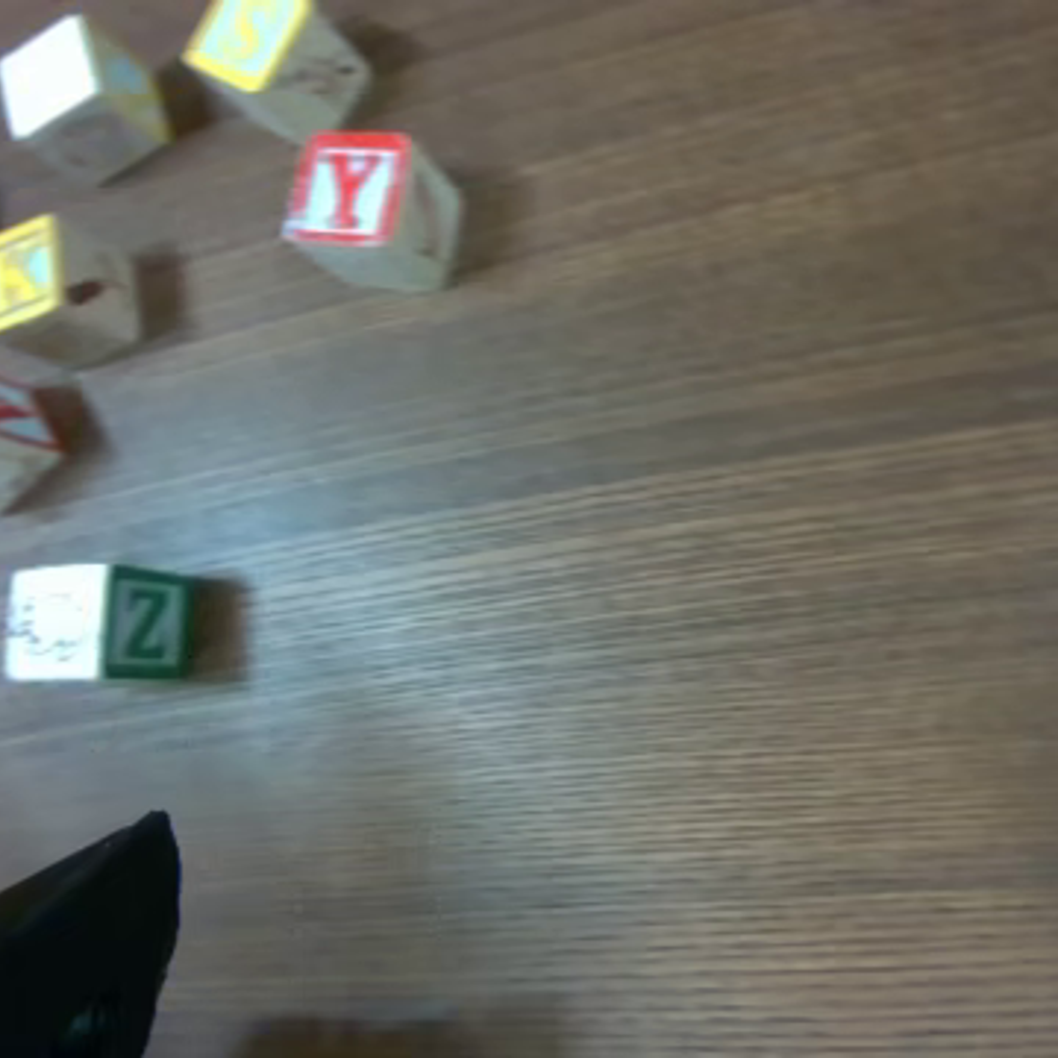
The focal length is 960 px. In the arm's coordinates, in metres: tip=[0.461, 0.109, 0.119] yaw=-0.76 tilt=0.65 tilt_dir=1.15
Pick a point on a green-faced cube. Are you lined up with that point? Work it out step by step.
Green-faced cube: pixel (101, 618)
Spot straight below the gripper: (777, 780)
Error right in the image ≈ -0.165 m
Error up in the image ≈ 0.037 m
Image right, in the arm's axes = (cos(yaw), sin(yaw)) = (cos(-0.76), sin(-0.76)) = (0.725, -0.689)
Image up, in the arm's axes = (-sin(yaw), cos(yaw)) = (0.689, 0.725)
Move = error right · image right + error up · image up = -0.165 · (0.725, -0.689) + 0.037 · (0.689, 0.725) = (-0.094, 0.141) m
New position = tip + move = (0.461, 0.109) + (-0.094, 0.141) = (0.367, 0.250) m
Length of the move = √((-0.094)² + 0.141²) = 0.169 m
Lined up (within 0.02 m)? 0.169 ≥ 0.02, so no
